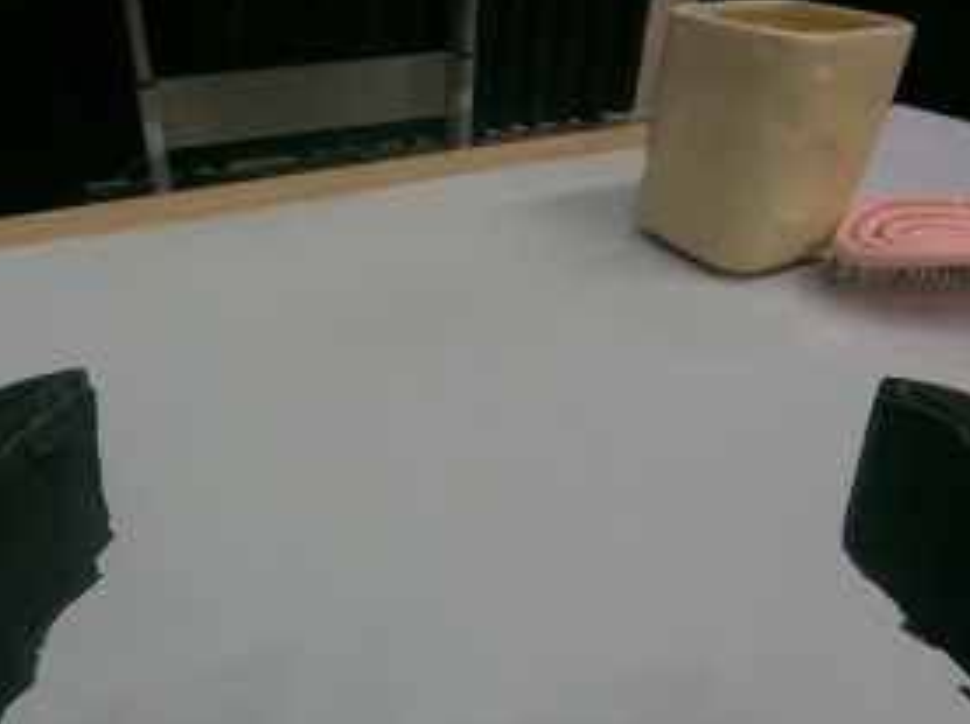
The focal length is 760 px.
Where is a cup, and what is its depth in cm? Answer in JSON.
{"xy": [775, 85], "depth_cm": 31.3}
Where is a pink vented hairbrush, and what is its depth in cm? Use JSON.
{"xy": [947, 253], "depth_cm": 32.0}
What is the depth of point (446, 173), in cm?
54.3
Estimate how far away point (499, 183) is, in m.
0.47
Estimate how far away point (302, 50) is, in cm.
185.3
